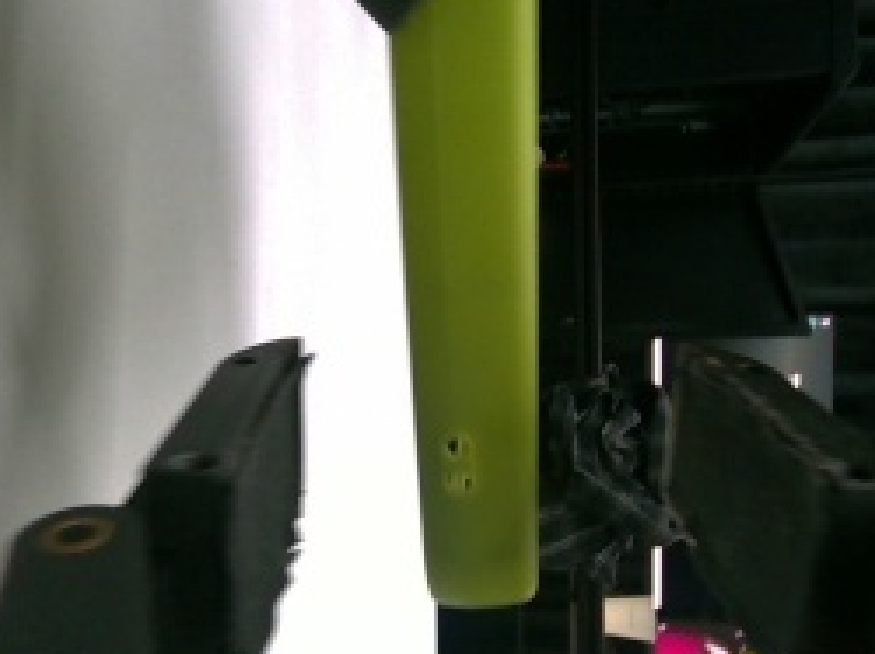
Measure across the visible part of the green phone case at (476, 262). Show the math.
Real size: about 1.3 cm
Endpoints: (407, 262), (533, 262)
Size in pixels = 533 - 407 = 126 px
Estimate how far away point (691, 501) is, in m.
0.097
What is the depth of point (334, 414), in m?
0.277
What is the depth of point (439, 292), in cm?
7.7
